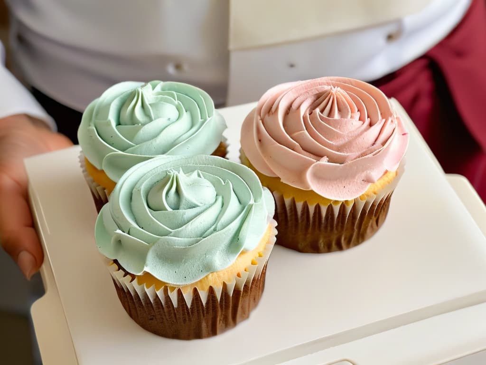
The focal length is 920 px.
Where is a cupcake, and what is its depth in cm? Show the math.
Position in the image: (187, 244)
Endpoints: (182, 338), (193, 157)
Apparent span = √((193 - 182)² + (338 - 157)²) = 181 px
Actual span ≈ 7.2 cm
Depth = focal length · actual span / apparent span = 920 · 7.2 / 181 = 36.6 cm
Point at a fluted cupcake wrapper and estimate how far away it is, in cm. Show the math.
Position in the image: (194, 302)
Endpoints: (126, 311), (262, 291)
Apparent span = √((262 - 126)² + (311 - 291)²) = 137 px
Actual span ≈ 5.6 cm
Depth = focal length · actual span / apparent span = 920 · 5.6 / 137 = 37.6 cm
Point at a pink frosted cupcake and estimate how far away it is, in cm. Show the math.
Position in the image: (325, 159)
Endpoints: (314, 80), (340, 249)
Apparent span = √((340 - 314)² + (249 - 80)²) = 171 px
Actual span ≈ 7.4 cm
Depth = focal length · actual span / apparent span = 920 · 7.4 / 171 = 39.8 cm
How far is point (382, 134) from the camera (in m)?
0.393
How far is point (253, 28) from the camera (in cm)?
48.9
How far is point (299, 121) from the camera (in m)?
0.395
